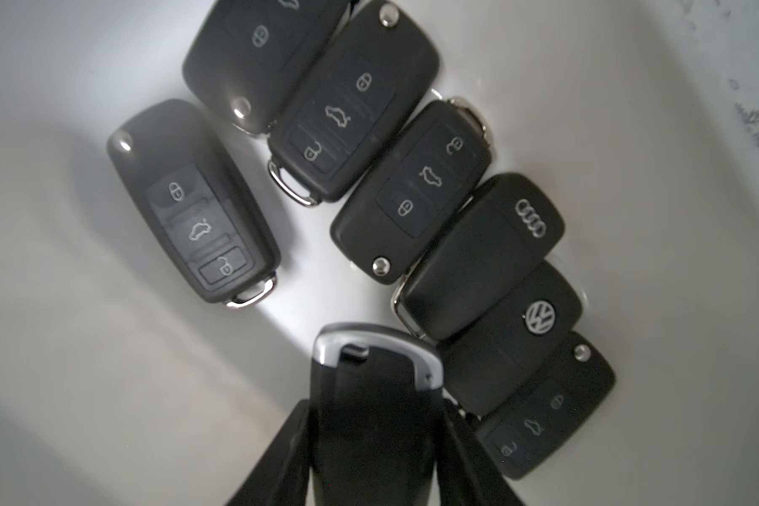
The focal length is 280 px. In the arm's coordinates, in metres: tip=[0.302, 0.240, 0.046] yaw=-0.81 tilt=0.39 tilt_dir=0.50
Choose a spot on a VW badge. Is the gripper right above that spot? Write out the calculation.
VW badge: at (540, 317)
Going straight down, the gripper lands at: (375, 414)
Error right in the picture ≈ 0.067 m
Error up in the picture ≈ 0.026 m
Picture right, in the arm's axes = (cos(yaw), sin(yaw)) = (cos(-0.81), sin(-0.81)) = (0.689, -0.724)
Picture up, in the arm's axes = (-sin(yaw), cos(yaw)) = (0.724, 0.689)
Move = error right × picture right + error up × picture up = 0.067 × (0.689, -0.724) + 0.026 × (0.724, 0.689) = (0.065, -0.031) m
Goal = tip + move = (0.302, 0.240) + (0.065, -0.031) = (0.367, 0.209) m
Distance to move = √(0.065² + (-0.031)²) = 0.072 m
Lined up (within 0.02 m)? 0.072 ≥ 0.02, so no
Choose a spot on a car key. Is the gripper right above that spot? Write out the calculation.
Car key: at (376, 371)
Going straight down, the gripper lands at: (375, 414)
Error right in the picture ≈ -0.001 m
Error up in the picture ≈ 0.019 m
Picture right, in the arm's axes = (cos(yaw), sin(yaw)) = (cos(-0.81), sin(-0.81)) = (0.689, -0.724)
Picture up, in the arm's axes = (-sin(yaw), cos(yaw)) = (0.724, 0.689)
Move = error right × picture right + error up × picture up = -0.001 × (0.689, -0.724) + 0.019 × (0.724, 0.689) = (0.013, 0.014) m
Goal = tip + move = (0.302, 0.240) + (0.013, 0.014) = (0.315, 0.254) m
Distance to move = √(0.013² + 0.014²) = 0.019 m
Lined up (within 0.02 m)? 0.019 < 0.02, so yes
